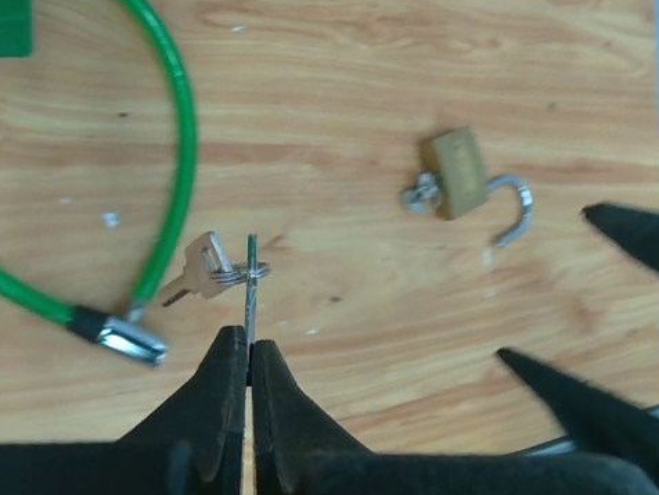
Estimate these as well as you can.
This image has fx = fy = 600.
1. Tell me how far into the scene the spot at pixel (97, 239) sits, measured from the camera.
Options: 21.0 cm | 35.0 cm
35.0 cm
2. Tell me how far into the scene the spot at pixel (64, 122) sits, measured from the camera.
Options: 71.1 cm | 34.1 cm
34.1 cm
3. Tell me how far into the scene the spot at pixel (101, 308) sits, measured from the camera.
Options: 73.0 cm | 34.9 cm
34.9 cm
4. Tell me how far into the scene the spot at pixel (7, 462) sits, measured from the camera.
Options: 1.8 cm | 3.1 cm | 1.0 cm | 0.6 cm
3.1 cm
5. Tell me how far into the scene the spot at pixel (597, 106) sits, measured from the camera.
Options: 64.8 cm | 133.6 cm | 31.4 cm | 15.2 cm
64.8 cm
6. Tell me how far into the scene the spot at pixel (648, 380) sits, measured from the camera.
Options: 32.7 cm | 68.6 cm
68.6 cm
